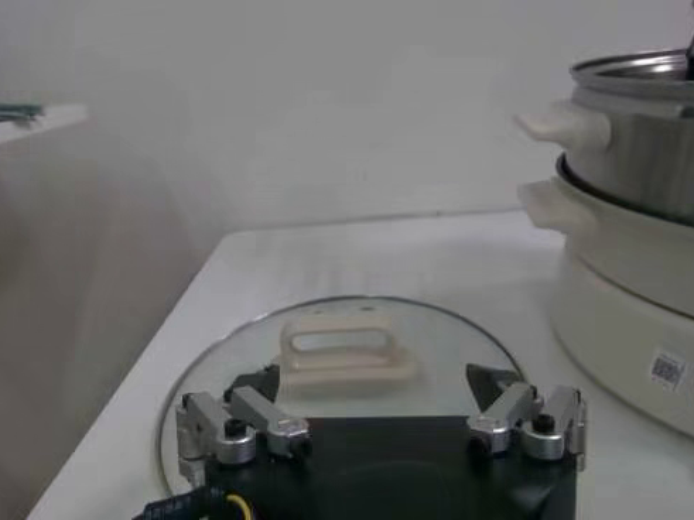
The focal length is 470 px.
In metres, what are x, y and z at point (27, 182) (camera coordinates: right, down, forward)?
(-0.477, -0.115, 0.692)

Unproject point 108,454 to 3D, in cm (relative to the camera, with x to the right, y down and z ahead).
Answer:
(-17.3, 14.1, 33.5)

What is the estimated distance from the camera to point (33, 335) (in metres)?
0.81

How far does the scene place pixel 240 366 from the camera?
1.325 ft

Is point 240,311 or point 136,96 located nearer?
point 240,311

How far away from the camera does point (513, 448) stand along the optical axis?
152mm

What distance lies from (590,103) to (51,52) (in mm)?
656

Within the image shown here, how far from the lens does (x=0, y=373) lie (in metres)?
0.85

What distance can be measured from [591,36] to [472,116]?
0.567 feet

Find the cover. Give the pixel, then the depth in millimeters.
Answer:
(339,353), 350 millimeters

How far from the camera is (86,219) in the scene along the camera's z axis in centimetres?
71.4

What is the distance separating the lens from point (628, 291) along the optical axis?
11.64 inches

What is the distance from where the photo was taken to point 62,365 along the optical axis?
33.00 inches

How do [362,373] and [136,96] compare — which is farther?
[136,96]

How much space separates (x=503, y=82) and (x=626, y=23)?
0.16 meters

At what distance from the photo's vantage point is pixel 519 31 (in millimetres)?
588

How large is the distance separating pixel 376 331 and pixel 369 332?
2.7 cm

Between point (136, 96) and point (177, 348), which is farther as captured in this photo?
point (136, 96)
